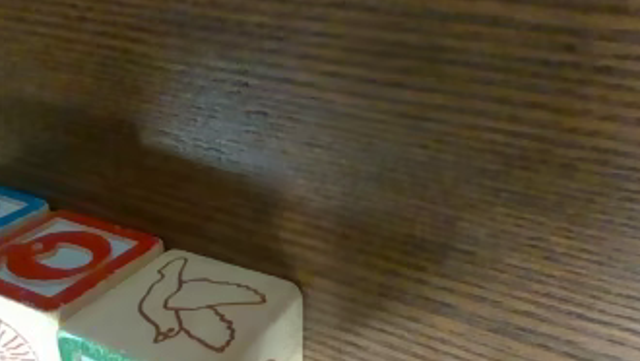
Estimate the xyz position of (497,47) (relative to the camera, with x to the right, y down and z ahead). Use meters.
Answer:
(0.022, -0.017, 0.084)

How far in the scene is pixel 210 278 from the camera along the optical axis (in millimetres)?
110

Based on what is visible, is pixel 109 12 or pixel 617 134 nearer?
pixel 617 134

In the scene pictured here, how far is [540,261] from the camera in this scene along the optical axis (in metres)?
0.090

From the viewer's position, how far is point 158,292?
105mm

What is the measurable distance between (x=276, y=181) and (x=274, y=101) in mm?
13

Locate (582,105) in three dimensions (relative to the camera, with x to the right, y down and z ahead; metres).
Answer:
(0.032, -0.009, 0.081)

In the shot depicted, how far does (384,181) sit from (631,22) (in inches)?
1.49

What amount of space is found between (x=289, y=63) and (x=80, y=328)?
0.173 feet

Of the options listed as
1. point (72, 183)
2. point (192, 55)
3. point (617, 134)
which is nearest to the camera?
point (617, 134)

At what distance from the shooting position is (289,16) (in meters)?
0.095

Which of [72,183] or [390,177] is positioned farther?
[72,183]

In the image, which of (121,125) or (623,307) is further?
(121,125)

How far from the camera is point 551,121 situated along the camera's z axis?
83 millimetres

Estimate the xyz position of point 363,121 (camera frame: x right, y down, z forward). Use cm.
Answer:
(0.6, -0.9, 9.5)

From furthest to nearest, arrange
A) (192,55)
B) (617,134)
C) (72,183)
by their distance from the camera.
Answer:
(72,183) > (192,55) > (617,134)

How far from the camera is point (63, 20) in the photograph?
11.5 centimetres

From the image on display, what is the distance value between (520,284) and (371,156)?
2.9 centimetres

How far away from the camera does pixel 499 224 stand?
0.299 feet

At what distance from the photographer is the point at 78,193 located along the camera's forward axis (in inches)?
5.08

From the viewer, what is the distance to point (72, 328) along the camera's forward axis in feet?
0.313

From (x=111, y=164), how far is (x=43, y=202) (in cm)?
2.1

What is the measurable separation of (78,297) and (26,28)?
0.180ft
